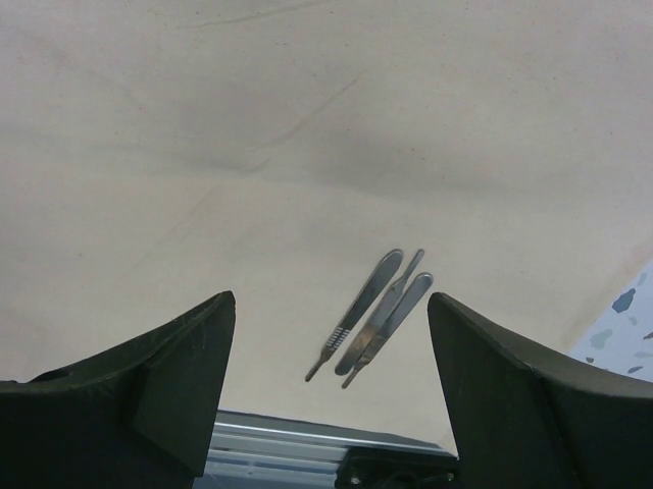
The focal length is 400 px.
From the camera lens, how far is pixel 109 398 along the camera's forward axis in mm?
66

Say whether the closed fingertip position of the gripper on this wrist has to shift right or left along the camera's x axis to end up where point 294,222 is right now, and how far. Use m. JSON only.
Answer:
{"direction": "left", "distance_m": 0.021}

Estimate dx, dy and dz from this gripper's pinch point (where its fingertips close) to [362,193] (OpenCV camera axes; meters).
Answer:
(0.016, -0.049, 0.063)

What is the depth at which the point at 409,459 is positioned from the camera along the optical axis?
1.260 feet

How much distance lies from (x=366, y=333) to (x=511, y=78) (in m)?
0.177

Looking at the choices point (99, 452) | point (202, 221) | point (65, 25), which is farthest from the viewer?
point (202, 221)

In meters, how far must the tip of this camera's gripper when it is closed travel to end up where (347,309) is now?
0.117

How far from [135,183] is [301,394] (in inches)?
8.02

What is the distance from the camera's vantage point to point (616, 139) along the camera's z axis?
19.7 cm

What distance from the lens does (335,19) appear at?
164 mm

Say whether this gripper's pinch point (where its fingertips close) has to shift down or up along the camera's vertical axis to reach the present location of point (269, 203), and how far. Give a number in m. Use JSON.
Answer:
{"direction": "up", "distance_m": 0.043}

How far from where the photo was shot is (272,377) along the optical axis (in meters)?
0.306

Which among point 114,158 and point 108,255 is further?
point 108,255

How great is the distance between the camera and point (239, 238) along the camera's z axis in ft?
0.751

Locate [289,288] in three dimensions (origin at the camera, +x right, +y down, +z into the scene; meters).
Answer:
(-0.029, 0.024, 0.252)

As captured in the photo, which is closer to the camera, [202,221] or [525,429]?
[525,429]

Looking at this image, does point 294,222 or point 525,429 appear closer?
point 525,429

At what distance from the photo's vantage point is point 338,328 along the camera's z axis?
0.275m

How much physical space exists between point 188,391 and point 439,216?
164 millimetres

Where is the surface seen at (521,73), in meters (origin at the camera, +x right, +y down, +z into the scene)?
(0.084, -0.080, 0.178)

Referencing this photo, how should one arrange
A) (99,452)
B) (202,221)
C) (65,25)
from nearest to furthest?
(99,452), (65,25), (202,221)

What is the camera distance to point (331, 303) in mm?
261

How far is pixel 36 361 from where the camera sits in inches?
11.40

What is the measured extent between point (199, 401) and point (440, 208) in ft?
0.521

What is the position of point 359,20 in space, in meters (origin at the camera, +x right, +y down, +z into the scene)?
(0.010, -0.095, 0.165)

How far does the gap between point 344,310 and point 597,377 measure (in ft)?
0.657

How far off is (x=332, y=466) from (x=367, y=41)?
375 mm
